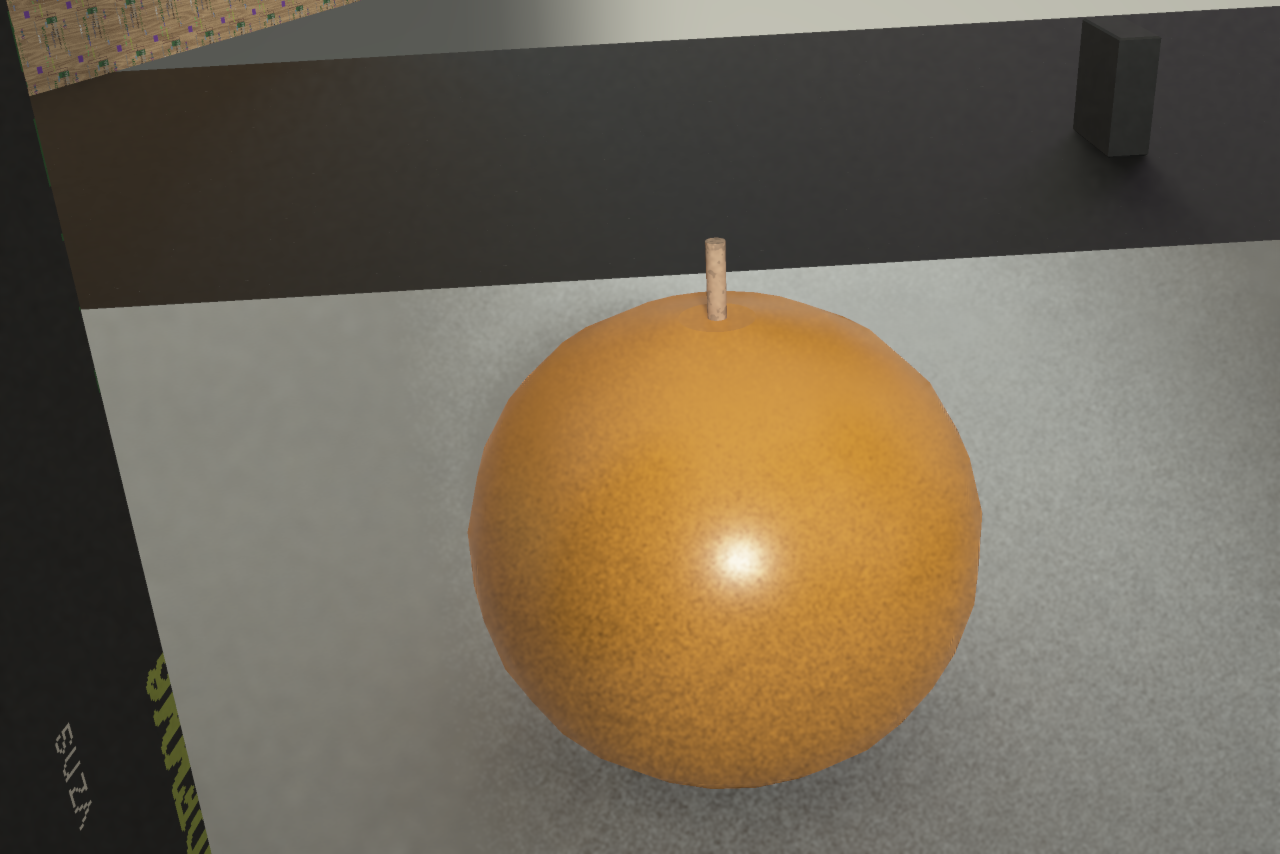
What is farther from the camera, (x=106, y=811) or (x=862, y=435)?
(x=862, y=435)

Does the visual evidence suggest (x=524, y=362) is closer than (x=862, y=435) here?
No

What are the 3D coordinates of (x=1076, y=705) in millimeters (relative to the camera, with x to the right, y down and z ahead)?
(64, 41, 206)

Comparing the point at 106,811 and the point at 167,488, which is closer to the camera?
the point at 106,811

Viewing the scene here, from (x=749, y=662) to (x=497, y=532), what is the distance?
36 mm

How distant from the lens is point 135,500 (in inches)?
10.91

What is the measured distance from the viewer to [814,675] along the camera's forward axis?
0.16 m

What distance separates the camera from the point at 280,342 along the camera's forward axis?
348 millimetres

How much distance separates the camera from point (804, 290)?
0.36 meters

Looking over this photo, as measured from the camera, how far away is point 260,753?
0.20m

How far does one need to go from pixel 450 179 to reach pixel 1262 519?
9.395ft

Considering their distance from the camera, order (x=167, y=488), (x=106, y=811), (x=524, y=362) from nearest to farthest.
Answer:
1. (x=106, y=811)
2. (x=167, y=488)
3. (x=524, y=362)

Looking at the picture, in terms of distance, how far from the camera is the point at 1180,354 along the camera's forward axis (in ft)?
1.03

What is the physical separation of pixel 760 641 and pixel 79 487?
0.244 ft

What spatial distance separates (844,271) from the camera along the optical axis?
0.37 m

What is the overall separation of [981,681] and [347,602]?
0.11 m

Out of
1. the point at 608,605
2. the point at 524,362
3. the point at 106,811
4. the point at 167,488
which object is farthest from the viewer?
the point at 524,362

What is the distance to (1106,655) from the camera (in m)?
0.22

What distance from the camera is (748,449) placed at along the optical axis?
0.16 meters

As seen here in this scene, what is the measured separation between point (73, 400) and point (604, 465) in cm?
6.0

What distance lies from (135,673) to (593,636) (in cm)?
5.1

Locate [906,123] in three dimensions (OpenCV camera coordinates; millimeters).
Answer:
(617, -703, 3248)

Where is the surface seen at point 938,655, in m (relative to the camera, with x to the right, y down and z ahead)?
(0.037, 0.028, 0.174)
